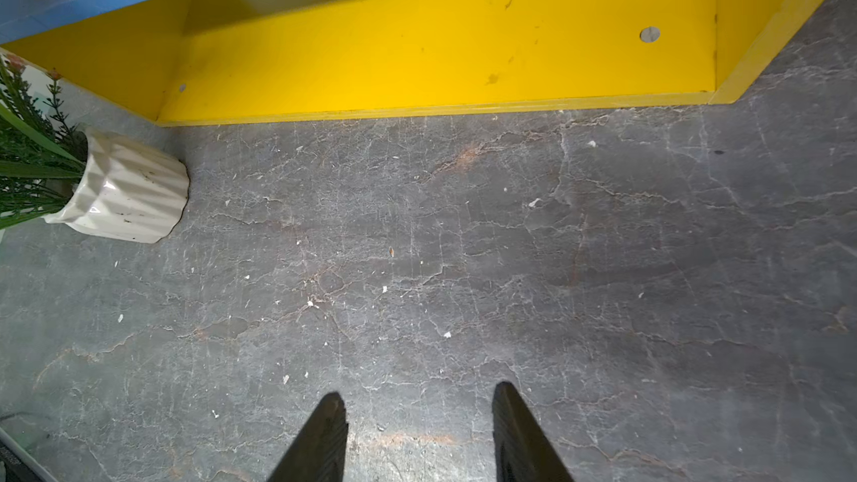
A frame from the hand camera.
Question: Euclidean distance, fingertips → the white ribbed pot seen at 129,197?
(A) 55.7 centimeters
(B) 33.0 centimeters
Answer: B

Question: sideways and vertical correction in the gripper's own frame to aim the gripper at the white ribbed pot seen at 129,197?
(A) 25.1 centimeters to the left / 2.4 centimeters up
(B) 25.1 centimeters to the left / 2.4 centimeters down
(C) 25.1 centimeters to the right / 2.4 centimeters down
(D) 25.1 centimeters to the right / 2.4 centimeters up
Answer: B

